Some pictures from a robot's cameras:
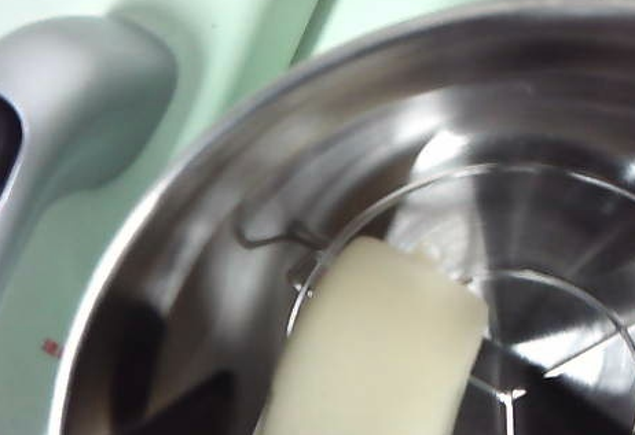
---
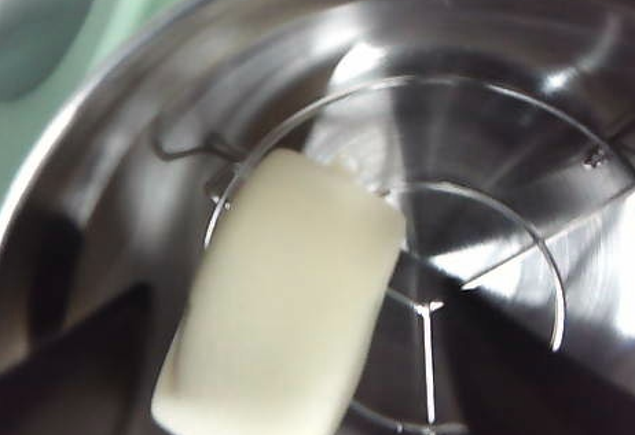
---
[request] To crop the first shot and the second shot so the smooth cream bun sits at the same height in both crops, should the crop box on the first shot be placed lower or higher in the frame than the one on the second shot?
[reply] Lower.
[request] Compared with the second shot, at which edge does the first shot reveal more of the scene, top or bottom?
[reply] Top.
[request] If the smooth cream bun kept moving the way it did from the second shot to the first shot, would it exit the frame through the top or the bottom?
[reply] The bottom.
